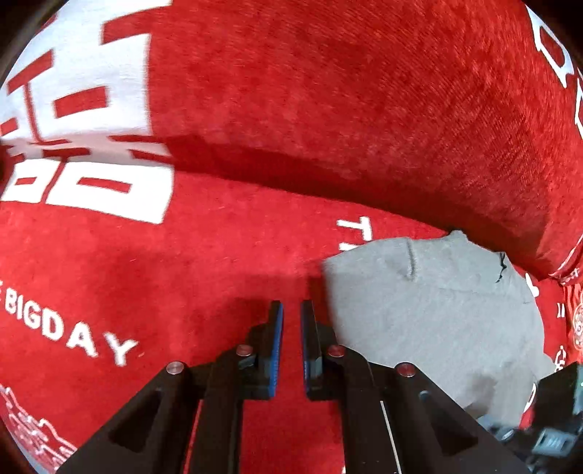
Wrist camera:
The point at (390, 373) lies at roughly 6.9 cm from the camera.
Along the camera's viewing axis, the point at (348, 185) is 19.3 cm out.
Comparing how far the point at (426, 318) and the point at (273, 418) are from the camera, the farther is the point at (426, 318).
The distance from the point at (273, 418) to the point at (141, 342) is 12.2 cm.
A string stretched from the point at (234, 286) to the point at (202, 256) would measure 3.8 cm.
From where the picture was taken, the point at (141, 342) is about 14.1 cm away.
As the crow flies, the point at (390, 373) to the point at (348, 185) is 16.2 cm.
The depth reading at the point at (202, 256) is 17.8 cm.
